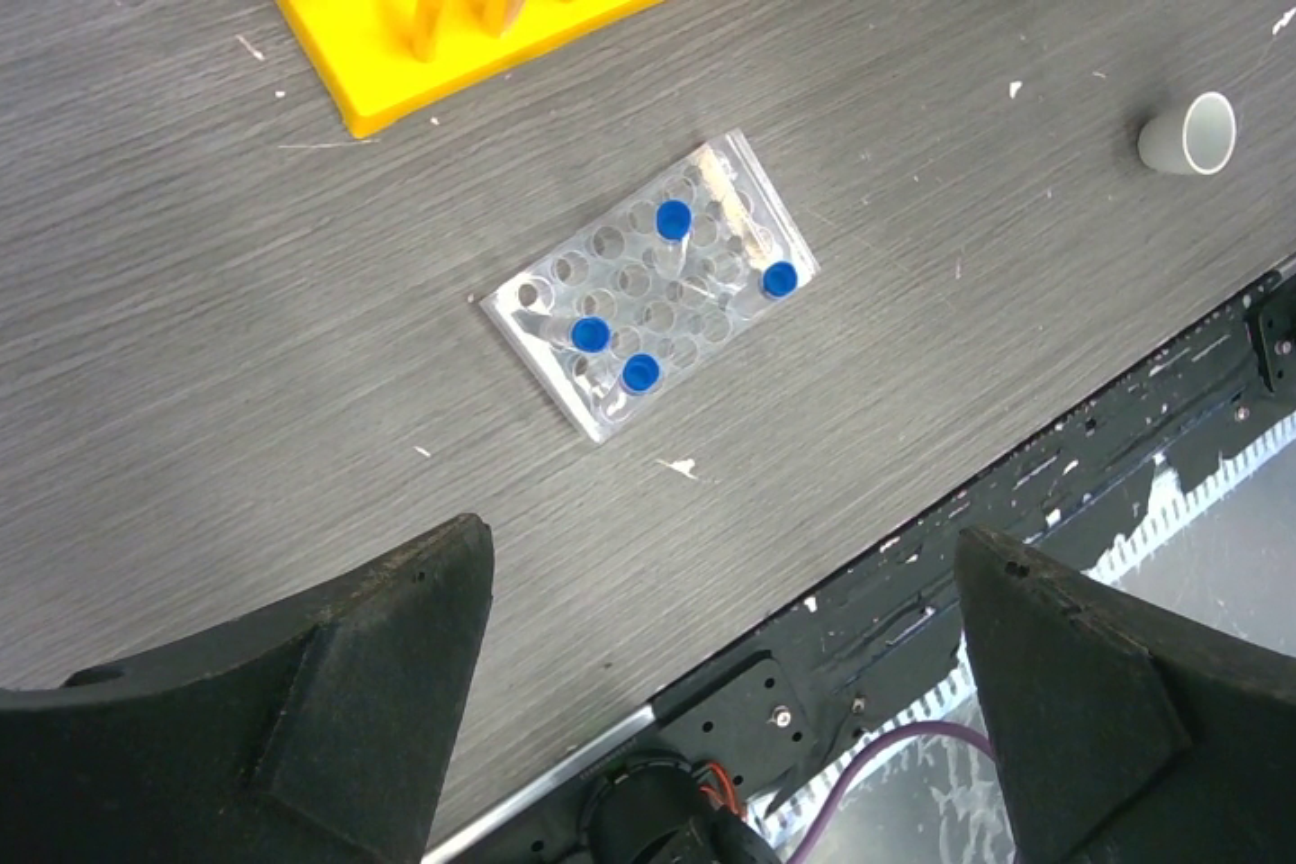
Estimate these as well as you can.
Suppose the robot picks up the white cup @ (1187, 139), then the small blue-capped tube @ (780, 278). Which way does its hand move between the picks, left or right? left
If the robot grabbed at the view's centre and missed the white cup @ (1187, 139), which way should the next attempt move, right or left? right
